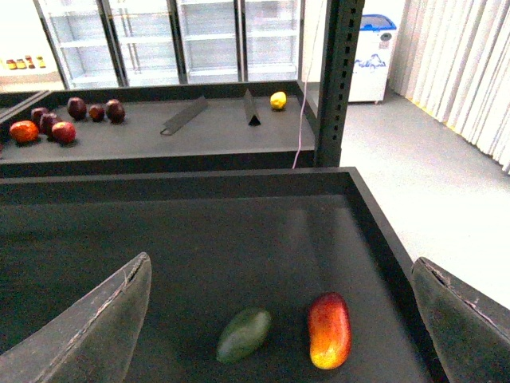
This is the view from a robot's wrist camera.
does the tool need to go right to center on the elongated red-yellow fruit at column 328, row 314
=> Yes.
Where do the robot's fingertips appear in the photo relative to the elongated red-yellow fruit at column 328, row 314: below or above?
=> Above.
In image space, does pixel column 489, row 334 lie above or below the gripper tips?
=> Below.
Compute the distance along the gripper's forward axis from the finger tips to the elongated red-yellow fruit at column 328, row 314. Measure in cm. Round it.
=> Approximately 25cm.
